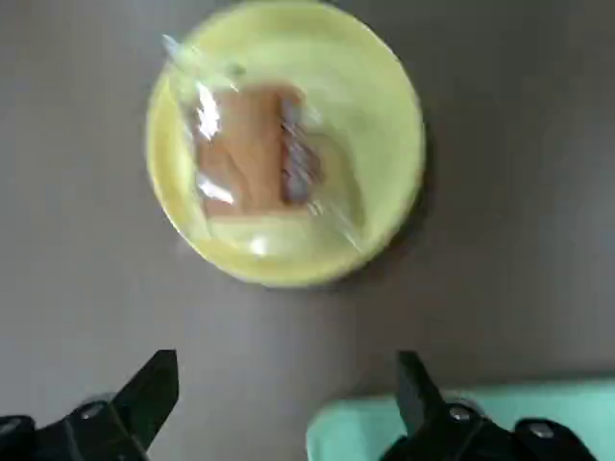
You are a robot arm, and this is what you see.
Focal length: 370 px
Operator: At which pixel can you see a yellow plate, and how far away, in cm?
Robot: (384, 126), 25.3 centimeters
